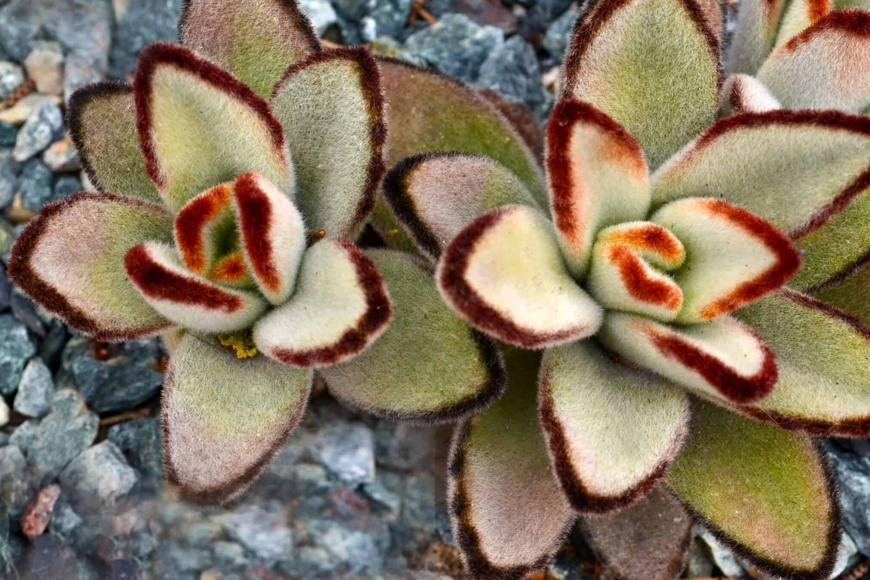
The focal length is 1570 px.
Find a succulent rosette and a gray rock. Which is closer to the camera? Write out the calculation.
Succulent rosette: at (246, 237), depth ≈ 31.7 cm
Gray rock: at (99, 477), depth ≈ 38.5 cm
Compare the depths: 31.7 < 38.5
Answer: succulent rosette
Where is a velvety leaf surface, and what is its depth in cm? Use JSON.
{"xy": [782, 166], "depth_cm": 32.6}
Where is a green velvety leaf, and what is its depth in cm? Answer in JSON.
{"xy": [649, 63], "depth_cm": 35.1}
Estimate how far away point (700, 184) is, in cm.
33.6
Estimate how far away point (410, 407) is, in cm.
33.2
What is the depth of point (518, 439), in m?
0.353
